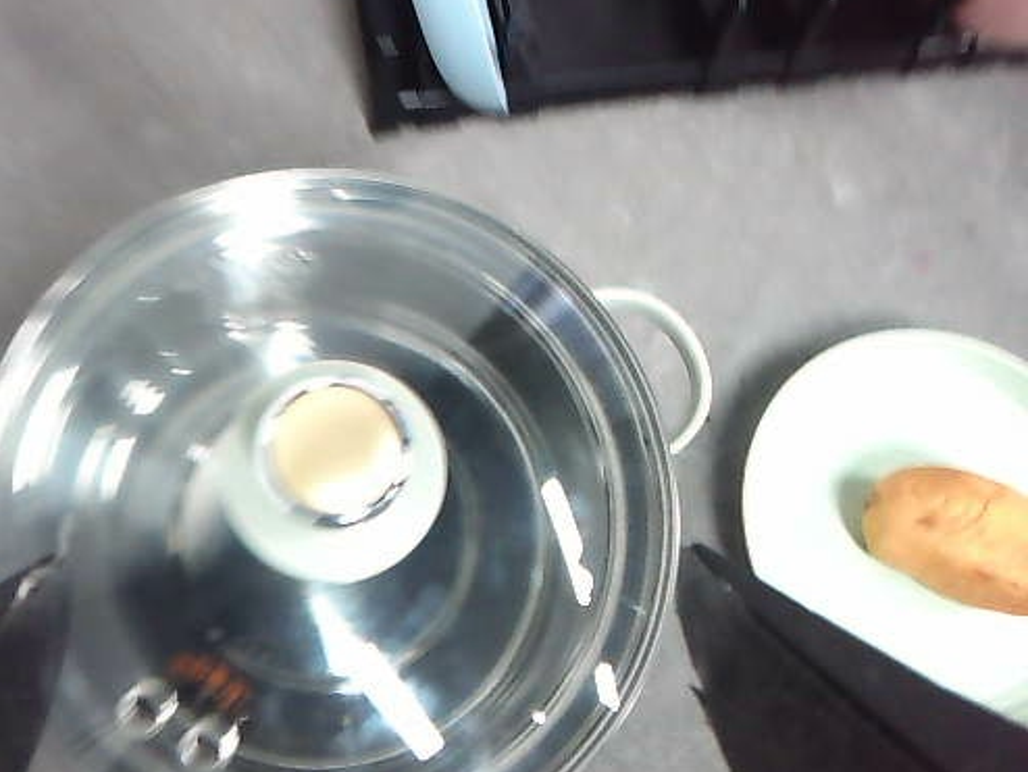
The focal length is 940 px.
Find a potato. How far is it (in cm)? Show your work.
Location: (941, 525)
Endpoints: (938, 592), (968, 473)
Apparent size = sqrt((968 - 938)^2 + (592 - 473)^2) = 123 px
True size: about 5.8 cm
Distance from the camera = focal length * true size / apparent size = 940 * 5.8 / 123 = 44.3 cm
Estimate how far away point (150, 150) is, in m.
0.52
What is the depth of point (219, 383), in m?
0.42
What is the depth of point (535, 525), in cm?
42.0
